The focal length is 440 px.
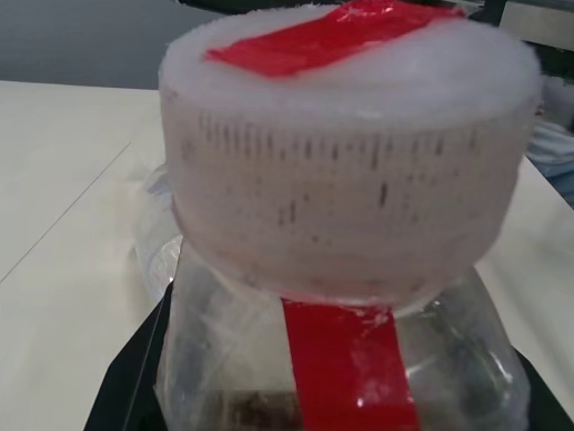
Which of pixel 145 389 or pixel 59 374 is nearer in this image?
pixel 145 389

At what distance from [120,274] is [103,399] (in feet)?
0.704

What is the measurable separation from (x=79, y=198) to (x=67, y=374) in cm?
17.5

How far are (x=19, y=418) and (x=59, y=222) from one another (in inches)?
6.31

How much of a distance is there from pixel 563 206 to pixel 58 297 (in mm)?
379

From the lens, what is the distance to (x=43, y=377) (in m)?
0.200

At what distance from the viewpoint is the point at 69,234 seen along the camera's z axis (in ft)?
0.973

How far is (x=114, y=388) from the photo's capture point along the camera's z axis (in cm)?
6.4

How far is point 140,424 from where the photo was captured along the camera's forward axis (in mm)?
58

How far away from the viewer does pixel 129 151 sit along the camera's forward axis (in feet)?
1.350

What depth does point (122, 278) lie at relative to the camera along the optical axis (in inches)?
10.25

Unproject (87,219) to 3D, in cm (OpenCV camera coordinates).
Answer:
(-14.6, 0.3, 31.4)

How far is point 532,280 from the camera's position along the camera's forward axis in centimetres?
27.5

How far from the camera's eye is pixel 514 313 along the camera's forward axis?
0.251 metres

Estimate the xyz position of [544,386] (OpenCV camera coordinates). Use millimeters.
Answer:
(43, 29, 73)
